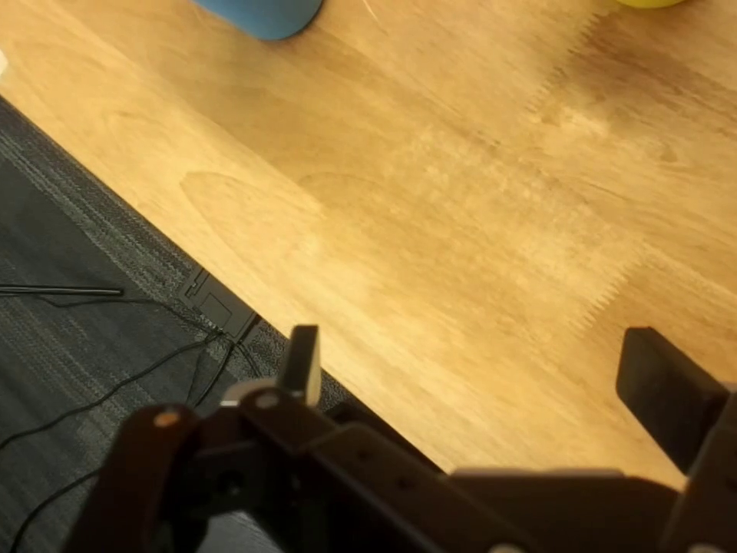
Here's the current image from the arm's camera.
Any idea how far the spot at x=358, y=336 is from the spot at x=676, y=320, in meters? Number only.
=> 0.149
What's the camera's distance to the spot at x=266, y=375, in meters? Number only.
=> 1.102
Which is farther away in this picture, the spot at x=676, y=320 or the spot at x=349, y=119?
=> spot at x=349, y=119
